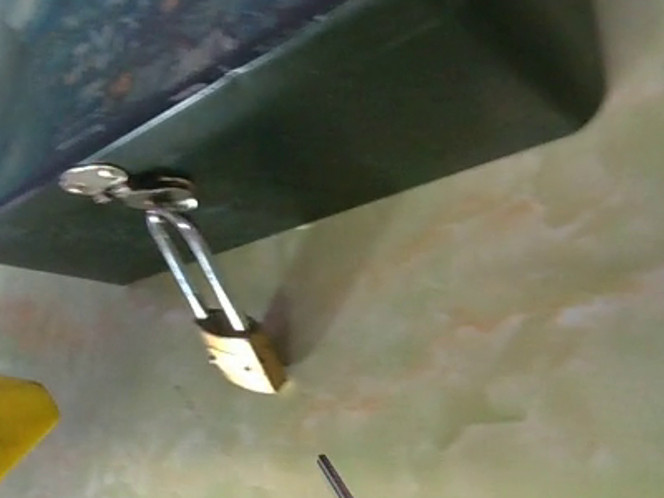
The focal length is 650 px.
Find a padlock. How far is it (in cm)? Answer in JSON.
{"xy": [241, 351], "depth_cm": 21.6}
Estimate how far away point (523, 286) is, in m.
0.181
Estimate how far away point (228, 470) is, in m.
0.244
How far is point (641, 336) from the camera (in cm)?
16.0
